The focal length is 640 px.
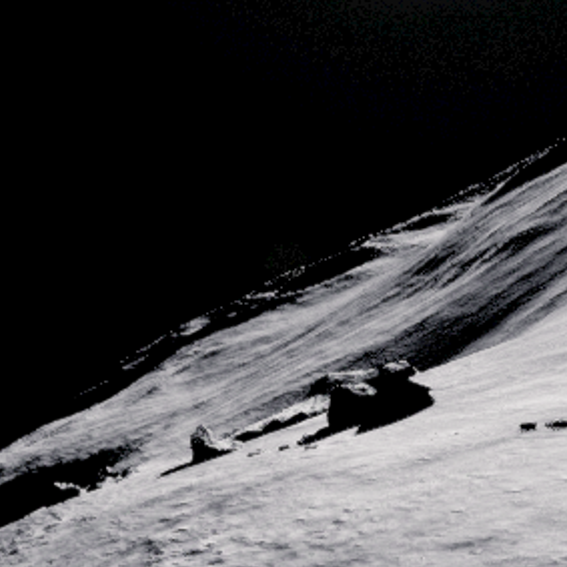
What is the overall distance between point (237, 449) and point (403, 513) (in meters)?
30.0

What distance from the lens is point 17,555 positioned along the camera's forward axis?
1302 inches

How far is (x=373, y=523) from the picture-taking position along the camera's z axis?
1553 centimetres

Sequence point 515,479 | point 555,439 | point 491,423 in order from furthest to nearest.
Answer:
1. point 491,423
2. point 555,439
3. point 515,479

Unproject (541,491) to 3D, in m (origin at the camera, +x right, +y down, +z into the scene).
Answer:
(5.71, 4.76, 13.94)

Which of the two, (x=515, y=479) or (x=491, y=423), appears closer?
(x=515, y=479)

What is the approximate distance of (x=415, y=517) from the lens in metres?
14.9

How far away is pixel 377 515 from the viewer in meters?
16.0

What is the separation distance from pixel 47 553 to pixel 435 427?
20030 millimetres

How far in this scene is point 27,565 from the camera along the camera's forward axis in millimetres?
29386

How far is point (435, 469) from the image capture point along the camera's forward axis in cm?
1897

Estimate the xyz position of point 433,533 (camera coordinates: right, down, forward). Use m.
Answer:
(3.30, 5.63, 13.55)

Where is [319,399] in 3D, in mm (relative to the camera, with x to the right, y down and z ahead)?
(3496, 12212, 62929)

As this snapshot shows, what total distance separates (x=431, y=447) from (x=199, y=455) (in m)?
24.9

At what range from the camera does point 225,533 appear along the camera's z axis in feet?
65.8

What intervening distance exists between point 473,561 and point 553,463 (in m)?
5.55

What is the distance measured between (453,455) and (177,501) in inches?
559

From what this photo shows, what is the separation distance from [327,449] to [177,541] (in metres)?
10.2

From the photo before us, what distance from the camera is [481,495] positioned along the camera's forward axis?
1497 cm

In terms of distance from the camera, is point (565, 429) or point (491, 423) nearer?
point (565, 429)

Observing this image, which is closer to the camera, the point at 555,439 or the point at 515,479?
the point at 515,479

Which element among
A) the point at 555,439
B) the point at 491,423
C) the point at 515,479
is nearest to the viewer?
the point at 515,479

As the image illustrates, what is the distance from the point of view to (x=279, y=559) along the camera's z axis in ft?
51.4
